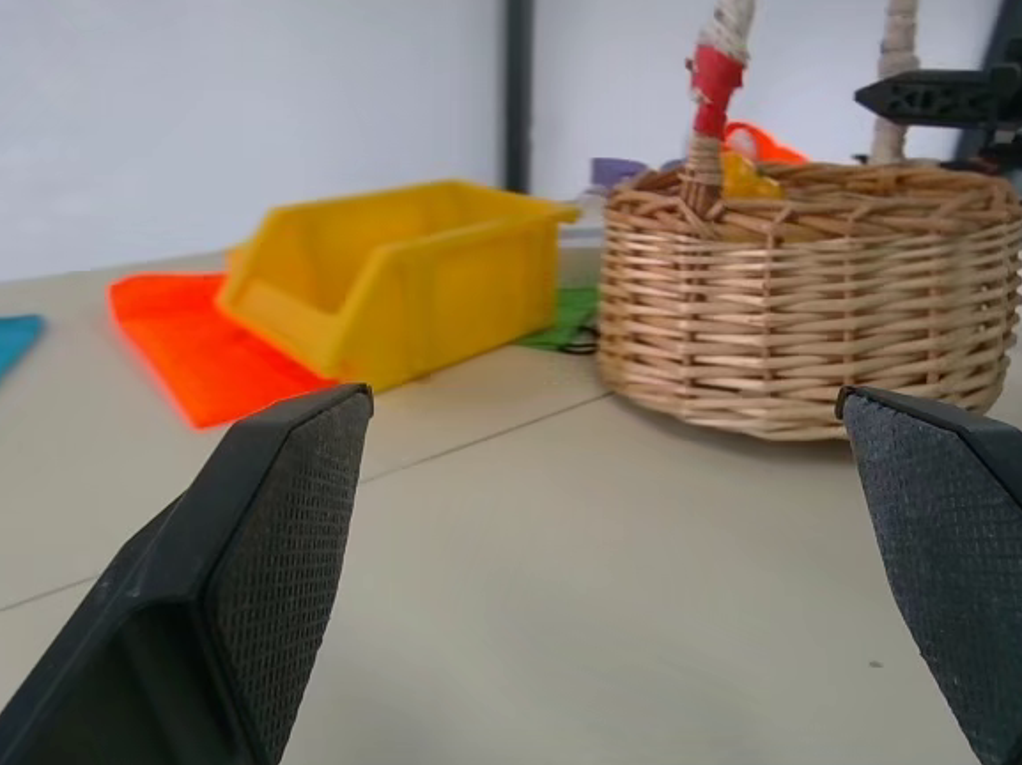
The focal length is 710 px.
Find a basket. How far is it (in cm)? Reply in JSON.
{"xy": [379, 289], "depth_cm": 33.9}
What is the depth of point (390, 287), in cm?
34.3
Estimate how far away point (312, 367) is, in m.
0.340
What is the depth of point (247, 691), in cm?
6.3
